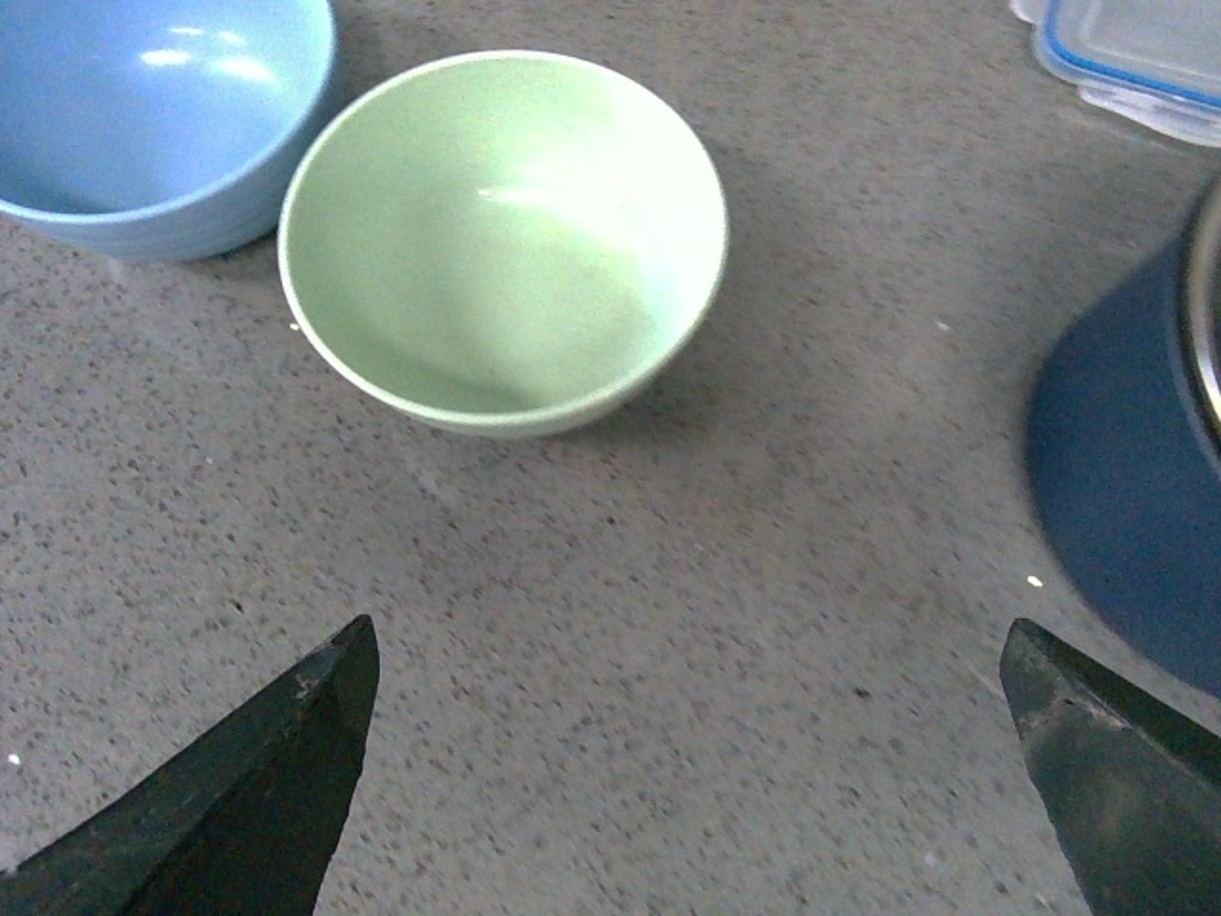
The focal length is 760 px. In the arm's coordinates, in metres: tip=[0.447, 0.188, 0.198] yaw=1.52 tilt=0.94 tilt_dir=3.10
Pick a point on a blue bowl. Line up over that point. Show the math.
Blue bowl: pixel (159, 123)
Going straight down, the gripper lands at: (639, 734)
Gap right in the picture ≈ -0.192 m
Gap up in the picture ≈ 0.227 m
Picture right, in the arm's axes = (cos(yaw), sin(yaw)) = (cos(1.52), sin(1.52)) = (0.051, 0.999)
Picture up, in the arm's axes = (-sin(yaw), cos(yaw)) = (-0.999, 0.051)
Move = gap right × picture right + gap up × picture up = -0.192 × (0.051, 0.999) + 0.227 × (-0.999, 0.051) = (-0.237, -0.180) m
New position = tip + move = (0.447, 0.188) + (-0.237, -0.180) = (0.210, 0.008) m
Distance to move = √((-0.237)² + (-0.180)²) = 0.298 m
Lined up before the move (within 0.02 m)? 0.298 ≥ 0.02, so no
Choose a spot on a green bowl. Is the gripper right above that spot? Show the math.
Green bowl: pixel (506, 228)
Going straight down, the gripper lands at: (639, 734)
Gap right in the picture ≈ -0.051 m
Gap up in the picture ≈ 0.182 m
Picture right, in the arm's axes = (cos(yaw), sin(yaw)) = (cos(1.52), sin(1.52)) = (0.051, 0.999)
Picture up, in the arm's axes = (-sin(yaw), cos(yaw)) = (-0.999, 0.051)
Move = gap right × picture right + gap up × picture up = -0.051 × (0.051, 0.999) + 0.182 × (-0.999, 0.051) = (-0.184, -0.042) m
New position = tip + move = (0.447, 0.188) + (-0.184, -0.042) = (0.263, 0.146) m
Distance to move = √((-0.184)² + (-0.042)²) = 0.189 m
Lined up (within 0.02 m)? 0.189 ≥ 0.02, so no
